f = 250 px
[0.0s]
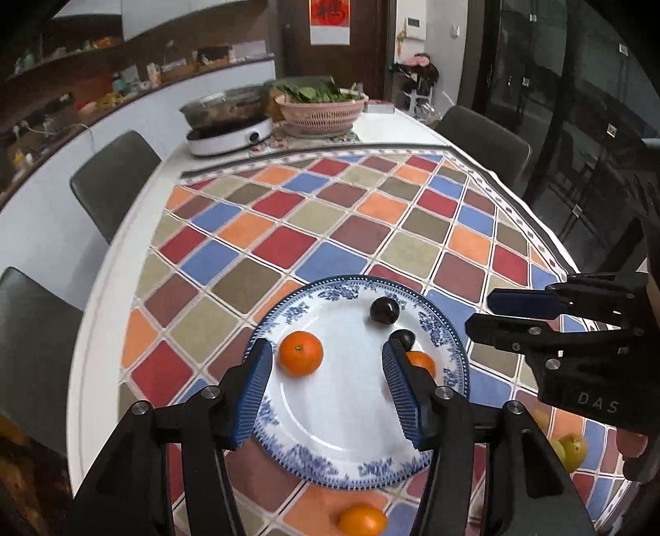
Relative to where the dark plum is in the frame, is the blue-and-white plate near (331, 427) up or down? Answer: down
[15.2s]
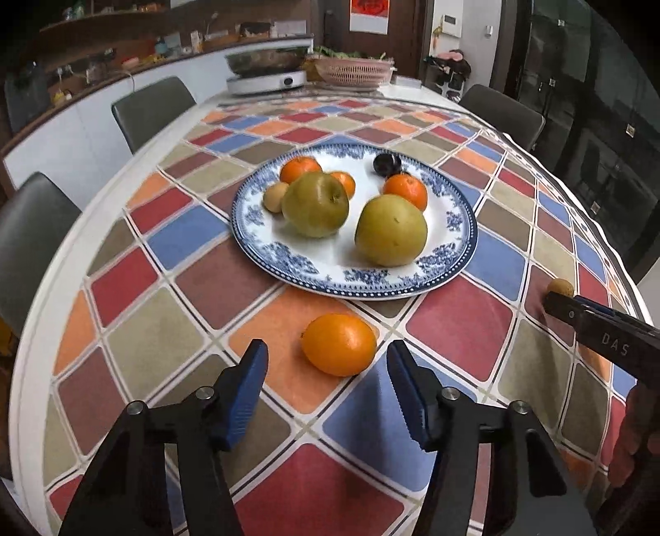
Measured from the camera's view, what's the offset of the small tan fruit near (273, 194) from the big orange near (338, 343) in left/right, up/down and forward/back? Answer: left 4.9 cm, up 10.1 cm, forward 7.8 cm
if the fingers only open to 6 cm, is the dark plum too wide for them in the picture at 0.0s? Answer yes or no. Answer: no
